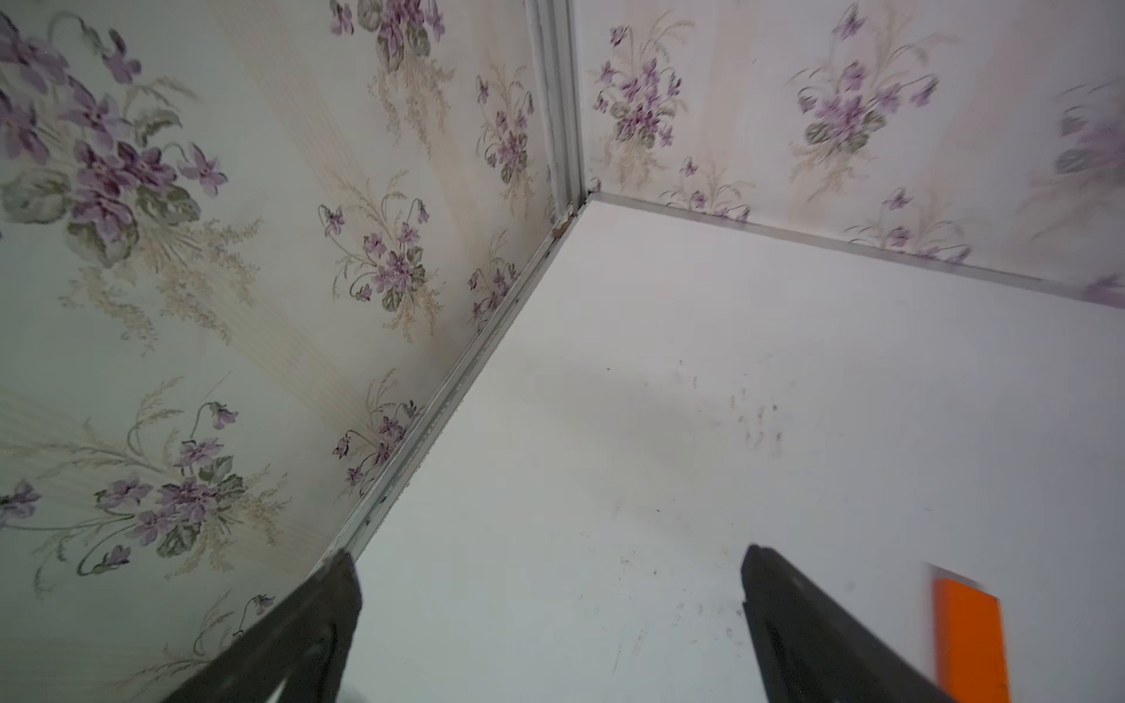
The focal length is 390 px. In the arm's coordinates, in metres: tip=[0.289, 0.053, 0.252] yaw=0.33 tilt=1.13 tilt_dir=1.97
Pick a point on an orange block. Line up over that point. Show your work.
Orange block: at (970, 623)
Going straight down, the gripper lands at: (601, 635)
Offset right in the picture ≈ 0.240 m
Offset up in the picture ≈ 0.003 m
Picture right, in the arm's axes = (cos(yaw), sin(yaw)) = (cos(0.33), sin(0.33)) = (0.946, 0.324)
Picture up, in the arm's axes = (-sin(yaw), cos(yaw)) = (-0.324, 0.946)
Move = offset right × picture right + offset up × picture up = 0.240 × (0.946, 0.324) + 0.003 × (-0.324, 0.946) = (0.226, 0.081) m
Target = tip + move = (0.289, 0.053) + (0.226, 0.081) = (0.515, 0.134) m
Length of the move = √(0.226² + 0.081²) = 0.240 m
Lined up to begin with (within 0.02 m)? 0.240 ≥ 0.02, so no
